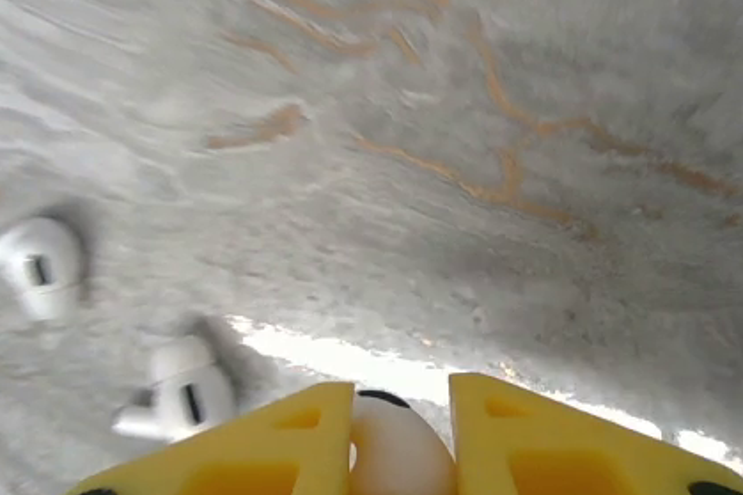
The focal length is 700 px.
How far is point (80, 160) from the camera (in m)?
0.16
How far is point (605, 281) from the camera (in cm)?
12.0
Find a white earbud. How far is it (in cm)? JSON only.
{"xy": [39, 256], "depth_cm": 15.0}
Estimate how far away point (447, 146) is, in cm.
12.8
